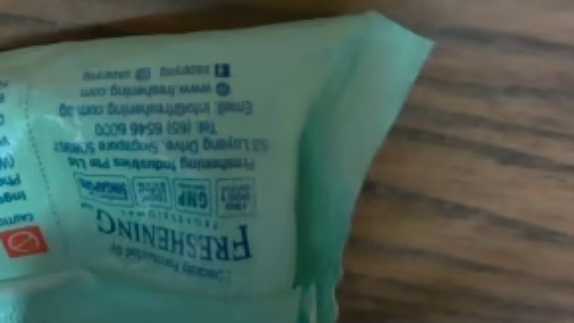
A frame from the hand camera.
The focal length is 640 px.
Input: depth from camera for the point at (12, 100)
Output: 7.9 cm.
